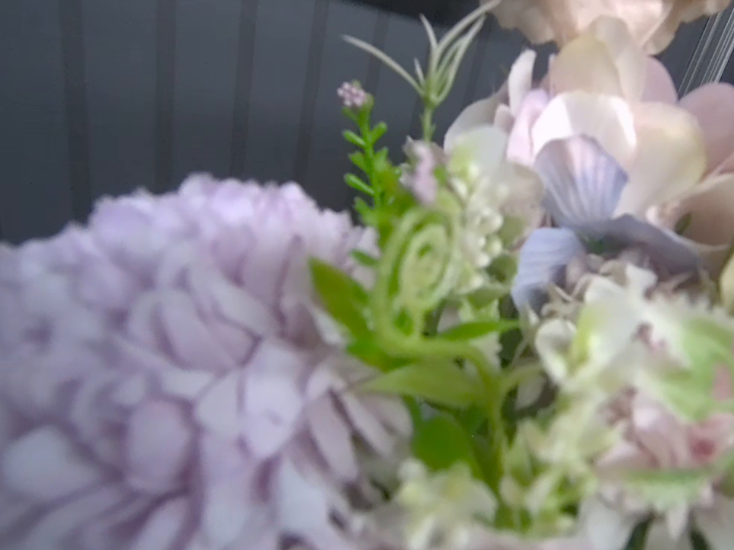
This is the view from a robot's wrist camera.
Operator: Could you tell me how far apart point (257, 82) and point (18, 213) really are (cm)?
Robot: 20.4
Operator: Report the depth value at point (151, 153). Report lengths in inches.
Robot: 19.6
